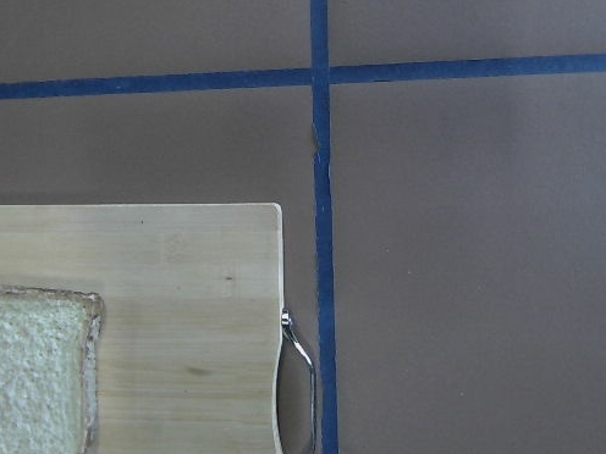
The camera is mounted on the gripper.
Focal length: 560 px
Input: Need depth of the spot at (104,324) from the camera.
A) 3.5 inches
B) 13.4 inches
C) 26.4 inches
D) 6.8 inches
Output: B
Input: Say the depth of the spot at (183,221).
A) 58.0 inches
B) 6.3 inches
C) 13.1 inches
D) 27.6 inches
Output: C
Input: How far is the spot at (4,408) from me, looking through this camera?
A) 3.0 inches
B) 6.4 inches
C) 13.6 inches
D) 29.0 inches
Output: C
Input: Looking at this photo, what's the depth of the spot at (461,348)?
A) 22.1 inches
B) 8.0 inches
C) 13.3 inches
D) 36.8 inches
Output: C
